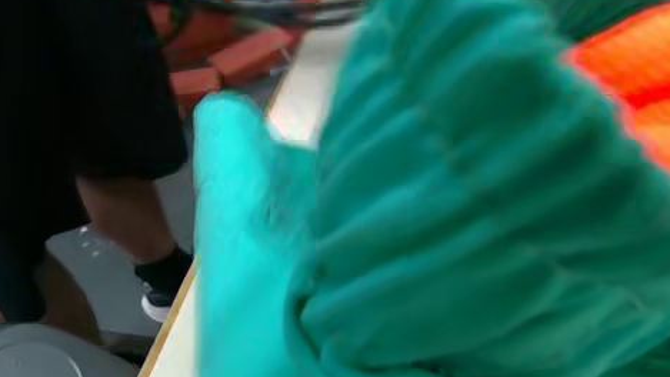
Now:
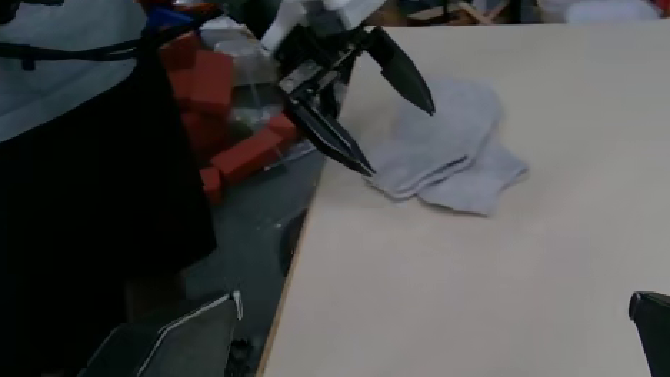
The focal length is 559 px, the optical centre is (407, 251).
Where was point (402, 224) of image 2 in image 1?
hidden
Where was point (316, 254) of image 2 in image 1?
hidden
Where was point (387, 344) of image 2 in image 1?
out of view
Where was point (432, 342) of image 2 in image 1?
out of view
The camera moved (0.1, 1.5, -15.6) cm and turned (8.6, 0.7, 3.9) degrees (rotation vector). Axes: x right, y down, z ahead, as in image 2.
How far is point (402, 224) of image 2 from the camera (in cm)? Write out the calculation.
In image 1: hidden, so can't triangulate
Estimated depth ≈ 38.3 cm
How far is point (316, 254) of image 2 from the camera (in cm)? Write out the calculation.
In image 1: hidden, so can't triangulate
Estimated depth ≈ 36.3 cm
